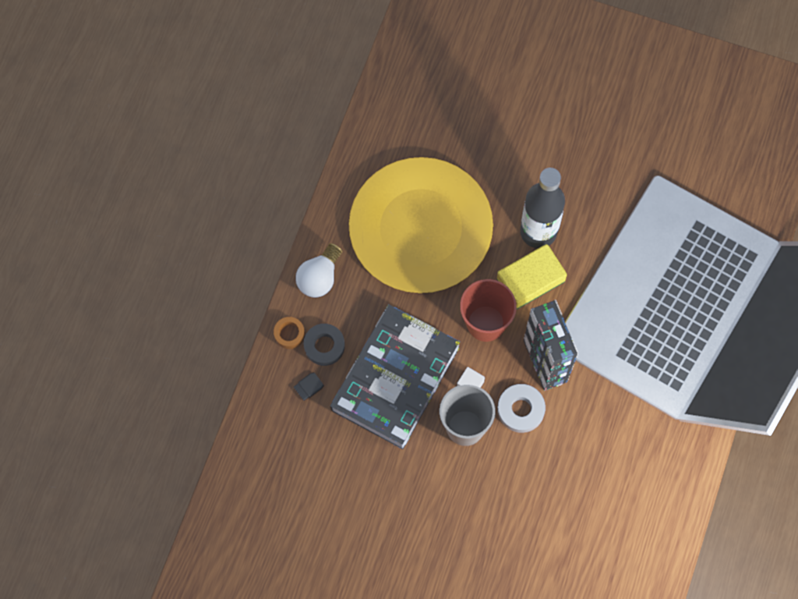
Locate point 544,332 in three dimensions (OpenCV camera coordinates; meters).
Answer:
(0.211, 0.048, 2.179)

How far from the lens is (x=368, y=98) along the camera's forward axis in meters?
2.48

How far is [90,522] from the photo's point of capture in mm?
2918

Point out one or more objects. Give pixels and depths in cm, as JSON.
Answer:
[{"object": "cup", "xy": [488, 309], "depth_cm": 237.0}]

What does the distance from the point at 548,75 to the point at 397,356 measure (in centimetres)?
55.3

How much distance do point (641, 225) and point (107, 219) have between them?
1.22 metres

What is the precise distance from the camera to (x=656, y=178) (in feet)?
7.95

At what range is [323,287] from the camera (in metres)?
2.34

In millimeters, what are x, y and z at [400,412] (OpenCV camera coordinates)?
(3, 172, 2291)

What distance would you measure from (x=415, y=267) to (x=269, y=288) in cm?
72.4

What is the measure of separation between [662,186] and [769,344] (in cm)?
33.1

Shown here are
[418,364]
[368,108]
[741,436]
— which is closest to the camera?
[418,364]

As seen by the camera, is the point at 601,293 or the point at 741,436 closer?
the point at 601,293

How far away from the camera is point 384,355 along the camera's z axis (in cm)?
231.8

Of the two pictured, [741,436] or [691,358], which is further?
[741,436]

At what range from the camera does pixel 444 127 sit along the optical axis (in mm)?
2467

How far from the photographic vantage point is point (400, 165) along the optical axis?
95.69 inches

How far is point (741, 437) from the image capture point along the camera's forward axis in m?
2.95
